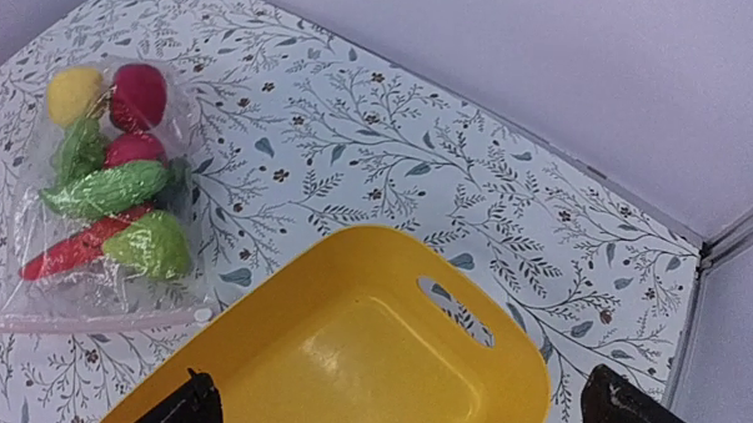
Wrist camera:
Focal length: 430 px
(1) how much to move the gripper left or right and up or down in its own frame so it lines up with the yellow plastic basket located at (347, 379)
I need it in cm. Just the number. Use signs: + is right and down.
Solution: -4.3, 22.1
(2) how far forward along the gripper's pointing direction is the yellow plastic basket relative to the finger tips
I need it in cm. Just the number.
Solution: 17.8
